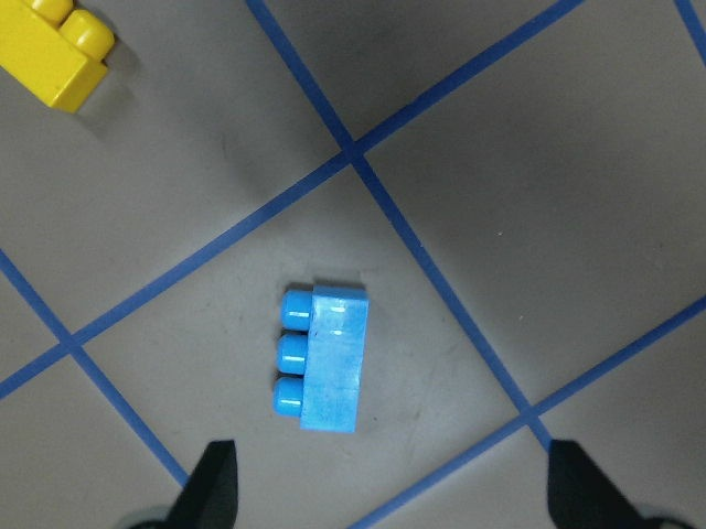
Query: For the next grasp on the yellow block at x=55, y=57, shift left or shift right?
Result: Left.
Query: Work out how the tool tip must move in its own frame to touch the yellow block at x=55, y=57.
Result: 0.187 m left, then 0.162 m up, then 0.152 m forward.
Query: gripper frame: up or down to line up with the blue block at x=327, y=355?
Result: Down.
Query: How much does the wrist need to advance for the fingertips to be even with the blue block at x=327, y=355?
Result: 0.173 m.
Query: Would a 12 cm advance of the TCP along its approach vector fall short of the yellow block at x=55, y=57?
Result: Yes.
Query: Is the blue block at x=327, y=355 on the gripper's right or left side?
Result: Left.
